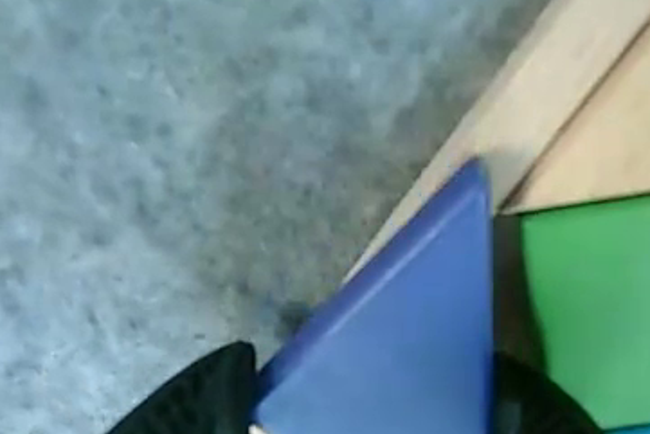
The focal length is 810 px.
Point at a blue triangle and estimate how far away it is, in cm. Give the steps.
Location: (377, 395)
Edges: (263, 369), (492, 368)
Apparent size = √((492 - 263)² + (369 - 368)²) = 229 px
Actual size ≈ 3.2 cm
Depth = focal length × actual size / apparent size = 810 × 3.2 / 229 = 11.3 cm
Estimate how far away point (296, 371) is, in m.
0.11
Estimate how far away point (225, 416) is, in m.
0.10
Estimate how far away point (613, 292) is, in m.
0.11
